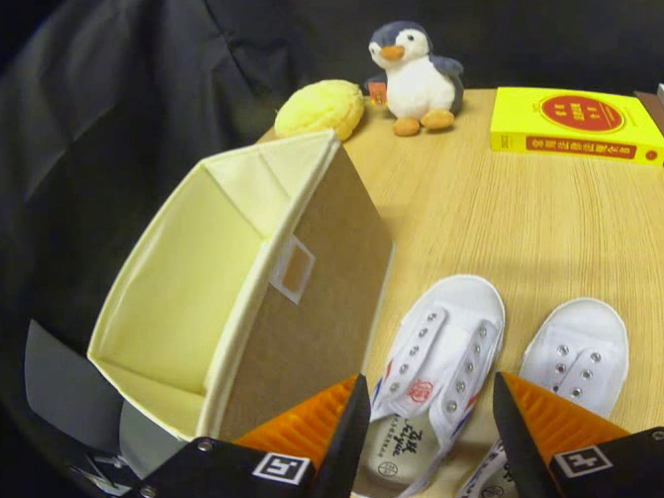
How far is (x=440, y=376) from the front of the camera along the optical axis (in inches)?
7.41

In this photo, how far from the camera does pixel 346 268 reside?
257mm

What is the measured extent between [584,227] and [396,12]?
67.7 cm

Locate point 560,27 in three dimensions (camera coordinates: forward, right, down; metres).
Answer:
(0.361, 0.386, -0.505)

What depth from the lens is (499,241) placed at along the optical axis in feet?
0.997

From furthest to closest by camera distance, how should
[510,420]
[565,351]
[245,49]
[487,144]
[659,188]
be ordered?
[245,49] > [487,144] > [659,188] > [565,351] > [510,420]

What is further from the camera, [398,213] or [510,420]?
[398,213]

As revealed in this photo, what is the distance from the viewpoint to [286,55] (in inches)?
33.91

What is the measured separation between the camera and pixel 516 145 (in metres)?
0.367

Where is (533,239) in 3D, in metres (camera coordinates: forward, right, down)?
(0.286, 0.204, -0.012)

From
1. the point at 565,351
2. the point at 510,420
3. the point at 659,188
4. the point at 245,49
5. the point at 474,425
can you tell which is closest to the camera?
the point at 510,420

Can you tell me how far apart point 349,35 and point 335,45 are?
0.211 feet

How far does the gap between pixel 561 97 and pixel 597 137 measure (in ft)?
0.458

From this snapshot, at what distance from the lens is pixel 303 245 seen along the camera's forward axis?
20.4 cm

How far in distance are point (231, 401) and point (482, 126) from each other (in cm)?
51.6

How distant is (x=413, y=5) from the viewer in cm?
50.6

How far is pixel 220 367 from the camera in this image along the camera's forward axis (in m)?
0.139

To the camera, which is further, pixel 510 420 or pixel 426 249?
pixel 426 249

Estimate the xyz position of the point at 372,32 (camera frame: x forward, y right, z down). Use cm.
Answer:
(63.3, 5.1, -61.1)

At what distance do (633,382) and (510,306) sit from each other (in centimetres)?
14.5

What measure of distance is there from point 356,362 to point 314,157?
20.5cm

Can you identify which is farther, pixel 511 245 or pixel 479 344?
pixel 511 245

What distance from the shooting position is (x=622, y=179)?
27.1 centimetres
